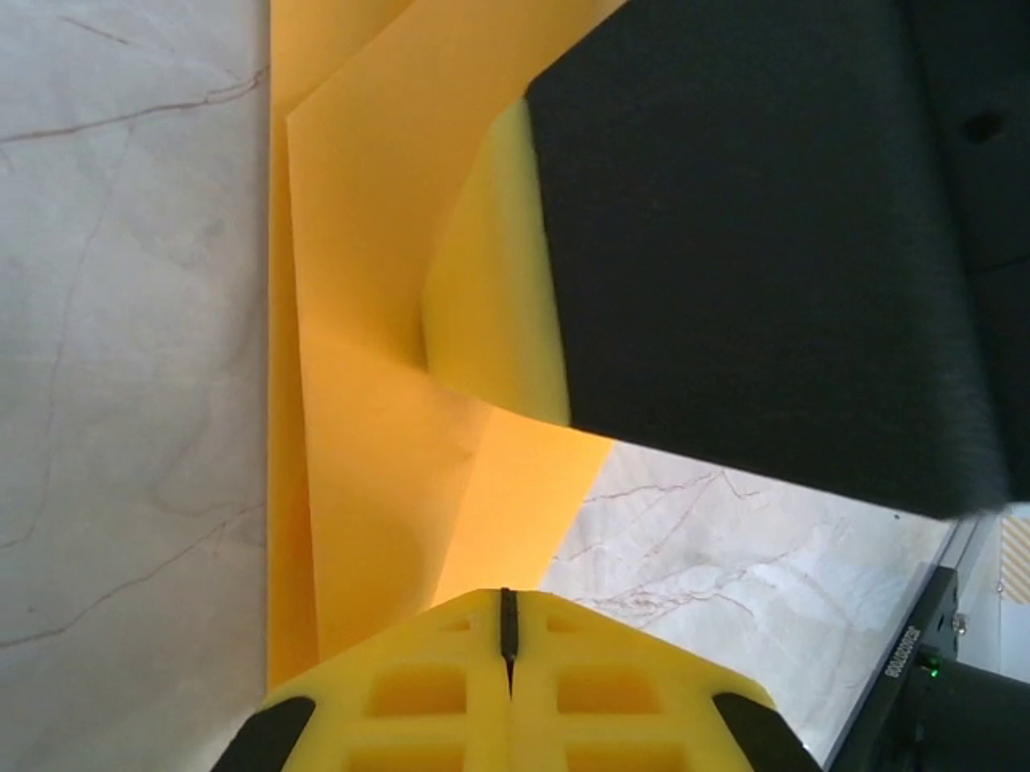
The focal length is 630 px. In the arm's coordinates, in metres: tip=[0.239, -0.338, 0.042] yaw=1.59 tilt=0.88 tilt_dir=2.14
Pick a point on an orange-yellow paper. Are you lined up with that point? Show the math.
Orange-yellow paper: at (416, 494)
Where the gripper would land if it went straight down: (415, 589)
Error right in the picture ≈ -0.001 m
Error up in the picture ≈ 0.016 m
Picture right, in the arm's axes = (cos(yaw), sin(yaw)) = (cos(1.59), sin(1.59)) = (-0.019, 1.000)
Picture up, in the arm's axes = (-sin(yaw), cos(yaw)) = (-1.000, -0.019)
Move = error right * picture right + error up * picture up = -0.001 * (-0.019, 1.000) + 0.016 * (-1.000, -0.019) = (-0.016, -0.001) m
New position = tip + move = (0.239, -0.338) + (-0.016, -0.001) = (0.223, -0.339) m
Distance to move = sqrt((-0.016)^2 + (-0.001)^2) = 0.016 m
Lined up (within 0.02 m)? 0.016 < 0.02, so yes
